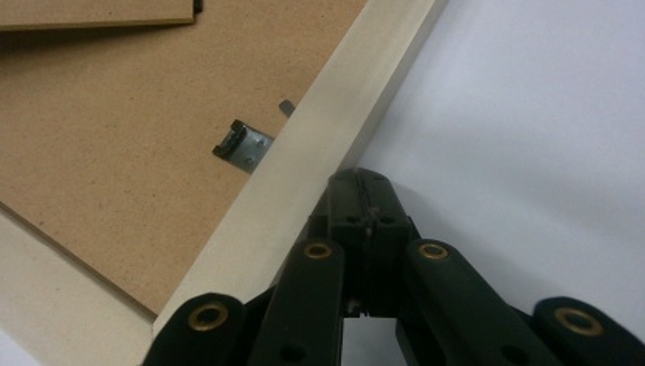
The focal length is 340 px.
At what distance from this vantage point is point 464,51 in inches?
5.38

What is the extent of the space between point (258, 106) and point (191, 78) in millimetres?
35

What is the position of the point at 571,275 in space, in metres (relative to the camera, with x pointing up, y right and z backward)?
(-0.028, 0.075, -0.101)

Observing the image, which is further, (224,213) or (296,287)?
(224,213)

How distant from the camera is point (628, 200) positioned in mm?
108

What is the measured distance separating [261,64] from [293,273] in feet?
0.27

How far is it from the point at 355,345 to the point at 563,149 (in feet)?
0.32

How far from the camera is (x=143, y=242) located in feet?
0.32

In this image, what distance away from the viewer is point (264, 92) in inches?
4.47

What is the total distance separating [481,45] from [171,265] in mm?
140

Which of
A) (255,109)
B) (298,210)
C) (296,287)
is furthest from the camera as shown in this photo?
(255,109)

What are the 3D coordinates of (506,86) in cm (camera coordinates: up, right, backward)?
(3.7, 7.0, -12.9)

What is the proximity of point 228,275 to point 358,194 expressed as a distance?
0.04 metres

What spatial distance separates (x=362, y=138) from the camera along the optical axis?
0.10 metres

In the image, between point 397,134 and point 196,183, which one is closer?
point 196,183

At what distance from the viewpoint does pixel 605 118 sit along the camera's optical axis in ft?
0.39

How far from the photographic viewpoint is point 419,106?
0.13m

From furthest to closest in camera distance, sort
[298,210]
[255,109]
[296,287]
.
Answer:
[255,109]
[298,210]
[296,287]

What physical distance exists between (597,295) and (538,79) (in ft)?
0.26

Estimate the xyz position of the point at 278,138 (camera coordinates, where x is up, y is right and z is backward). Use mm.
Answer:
(13, -13, -97)

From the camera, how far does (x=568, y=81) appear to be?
12.6 cm

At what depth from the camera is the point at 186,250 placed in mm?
97

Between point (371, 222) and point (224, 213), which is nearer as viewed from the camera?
point (371, 222)
